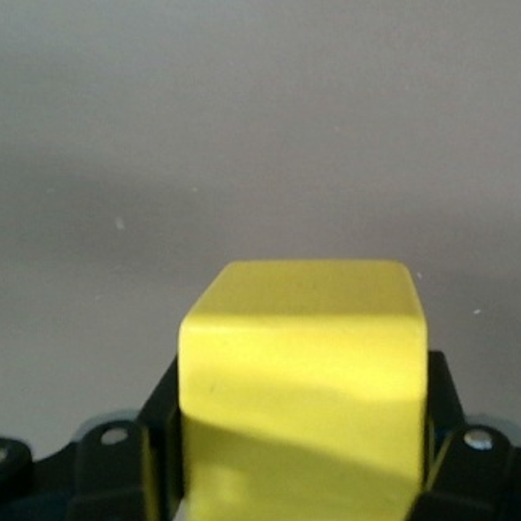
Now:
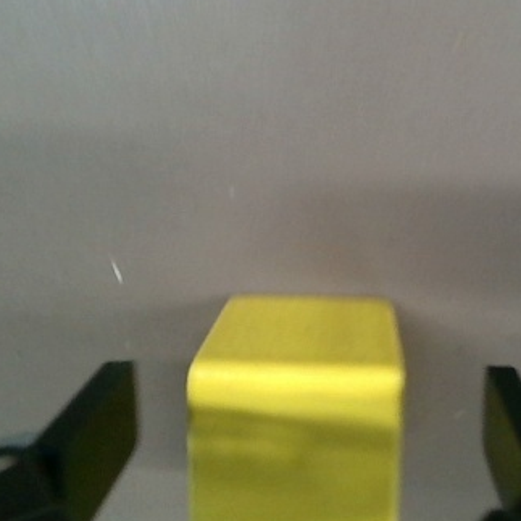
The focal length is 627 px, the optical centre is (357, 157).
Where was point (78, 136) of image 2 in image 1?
[107, 136]
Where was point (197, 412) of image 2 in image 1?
moved
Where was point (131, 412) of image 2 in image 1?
on the gripper
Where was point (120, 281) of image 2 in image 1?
[118, 225]
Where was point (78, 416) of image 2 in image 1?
on the gripper
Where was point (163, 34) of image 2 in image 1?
[168, 87]
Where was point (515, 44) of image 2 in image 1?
[370, 128]
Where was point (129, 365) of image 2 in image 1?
on the gripper
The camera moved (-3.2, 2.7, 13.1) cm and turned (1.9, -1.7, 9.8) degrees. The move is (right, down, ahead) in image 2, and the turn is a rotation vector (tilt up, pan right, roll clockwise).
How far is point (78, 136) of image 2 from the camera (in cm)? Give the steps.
In image 1: (107, 136)
Lens distortion: small
Without the rotation = (107, 136) rotated by (-1.9, 1.7, -9.8) degrees = (130, 198)
Disparity in y = 198 − 136 = 62 px
Pixels from centre = 198 − 157 = 41 px
Depth = (focal length × move down − pixels from centre × move ahead) ÷ disparity = (627 × 2.7 − 41 × 13.1) ÷ 62 = (1692.9 − 537.1) ÷ 62 = 1155.8 ÷ 62 = 18.6 cm
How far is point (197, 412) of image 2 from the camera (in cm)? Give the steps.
In image 1: it moved, so can't triangulate
Depth ≈ 13.9 cm
